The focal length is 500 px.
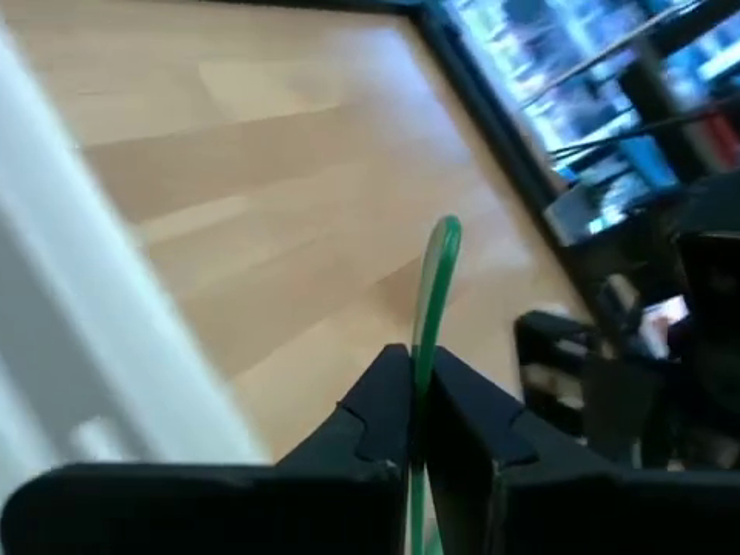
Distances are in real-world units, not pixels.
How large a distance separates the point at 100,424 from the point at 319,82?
1.046ft

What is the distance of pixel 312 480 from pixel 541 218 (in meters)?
0.601

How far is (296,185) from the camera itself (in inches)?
13.73

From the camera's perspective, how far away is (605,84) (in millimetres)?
866

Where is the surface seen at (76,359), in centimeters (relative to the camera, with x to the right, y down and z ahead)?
(-12.5, 3.5, 20.6)

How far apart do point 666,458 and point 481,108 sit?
49.0cm

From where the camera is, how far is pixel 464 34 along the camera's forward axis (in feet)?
2.030

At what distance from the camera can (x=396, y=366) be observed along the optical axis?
92mm

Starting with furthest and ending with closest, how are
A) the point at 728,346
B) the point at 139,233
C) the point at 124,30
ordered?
the point at 124,30 > the point at 139,233 > the point at 728,346

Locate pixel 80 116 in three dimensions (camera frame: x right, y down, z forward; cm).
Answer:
(-15.4, -8.6, 25.9)

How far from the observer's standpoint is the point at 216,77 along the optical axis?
33.8cm

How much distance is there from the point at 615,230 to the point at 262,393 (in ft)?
1.499

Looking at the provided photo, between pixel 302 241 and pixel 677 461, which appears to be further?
pixel 302 241

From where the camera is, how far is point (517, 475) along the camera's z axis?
0.055 meters

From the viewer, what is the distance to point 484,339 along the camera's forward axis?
42.7cm

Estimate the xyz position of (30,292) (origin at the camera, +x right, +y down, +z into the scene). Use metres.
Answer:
(-0.144, 0.006, 0.204)

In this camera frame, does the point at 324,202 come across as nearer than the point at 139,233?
No

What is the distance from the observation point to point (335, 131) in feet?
1.330

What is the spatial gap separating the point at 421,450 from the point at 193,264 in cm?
21.3

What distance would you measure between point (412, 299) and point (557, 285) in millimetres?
253

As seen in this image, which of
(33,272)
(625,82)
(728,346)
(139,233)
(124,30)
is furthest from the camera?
(625,82)

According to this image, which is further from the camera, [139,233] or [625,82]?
[625,82]

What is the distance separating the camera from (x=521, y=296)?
0.500 meters
